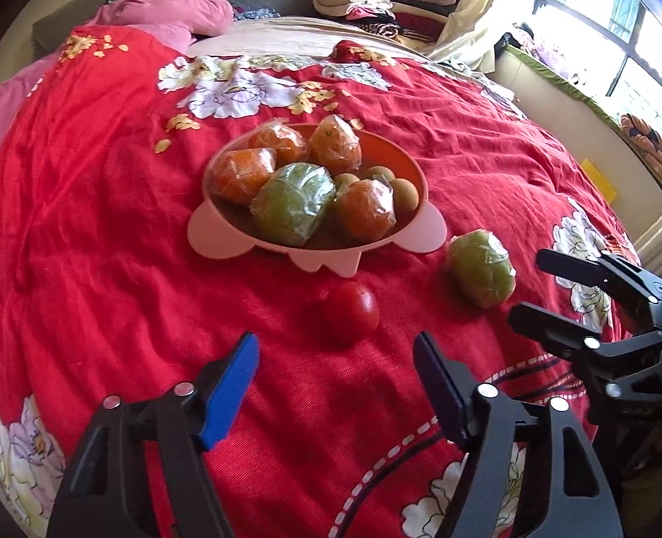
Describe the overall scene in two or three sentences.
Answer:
A pink bowl holding plastic-wrapped round items and a few small brownish ones sits on a red cover with floral patterns. A wrapped green item and a bare red one lie outside the bowl, with black gripper parts in the foreground. Folded fabric and a bright window are visible in the background.
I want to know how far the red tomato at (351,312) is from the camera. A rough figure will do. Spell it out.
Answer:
twelve centimetres
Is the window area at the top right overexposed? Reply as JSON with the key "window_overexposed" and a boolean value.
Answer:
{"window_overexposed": true}
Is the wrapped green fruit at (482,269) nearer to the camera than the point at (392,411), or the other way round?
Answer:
the point at (392,411)
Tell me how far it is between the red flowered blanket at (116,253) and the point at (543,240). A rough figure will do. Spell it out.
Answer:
thirty-three centimetres
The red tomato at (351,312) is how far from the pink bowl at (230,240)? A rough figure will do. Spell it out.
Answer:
seven centimetres
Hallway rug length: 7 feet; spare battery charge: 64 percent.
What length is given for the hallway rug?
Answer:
The hallway rug is given as 7 feet long.
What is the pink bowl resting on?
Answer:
A red floral bedspread
